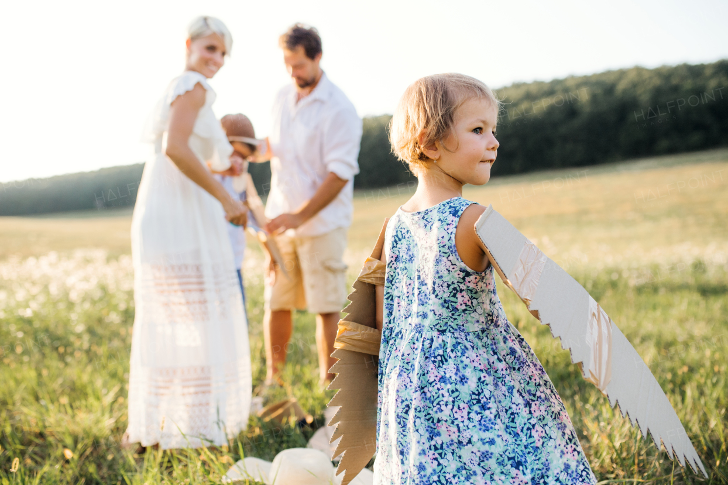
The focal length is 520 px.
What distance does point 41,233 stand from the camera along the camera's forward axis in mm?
14632

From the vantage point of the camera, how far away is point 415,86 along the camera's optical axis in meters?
1.57

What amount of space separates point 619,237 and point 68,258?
12.8 meters

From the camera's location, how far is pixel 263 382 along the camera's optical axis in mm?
3671

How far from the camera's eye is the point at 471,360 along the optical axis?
1461mm

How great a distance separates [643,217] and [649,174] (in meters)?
4.58

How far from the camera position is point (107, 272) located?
7.69 m

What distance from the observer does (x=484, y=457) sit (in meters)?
1.40

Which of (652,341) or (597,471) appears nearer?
(597,471)

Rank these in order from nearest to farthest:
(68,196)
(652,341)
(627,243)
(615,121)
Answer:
(652,341), (627,243), (615,121), (68,196)

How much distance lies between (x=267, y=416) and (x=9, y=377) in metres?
2.04

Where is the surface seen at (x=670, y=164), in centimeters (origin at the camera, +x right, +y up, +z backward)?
(1163, 298, -1986)

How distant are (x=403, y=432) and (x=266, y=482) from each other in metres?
0.90

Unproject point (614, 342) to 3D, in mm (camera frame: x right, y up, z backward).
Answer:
(622, -249, -1301)

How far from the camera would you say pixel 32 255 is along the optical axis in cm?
1121

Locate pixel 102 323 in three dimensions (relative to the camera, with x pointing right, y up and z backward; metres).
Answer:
(-2.71, -0.84, -5.38)

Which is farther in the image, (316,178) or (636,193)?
(636,193)

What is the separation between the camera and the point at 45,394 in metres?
3.25

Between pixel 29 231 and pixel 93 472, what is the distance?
1509 centimetres

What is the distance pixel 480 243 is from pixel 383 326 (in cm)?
49

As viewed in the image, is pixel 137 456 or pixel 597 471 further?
pixel 137 456

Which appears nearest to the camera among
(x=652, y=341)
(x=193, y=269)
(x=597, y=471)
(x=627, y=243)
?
(x=597, y=471)

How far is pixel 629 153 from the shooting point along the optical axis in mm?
21929
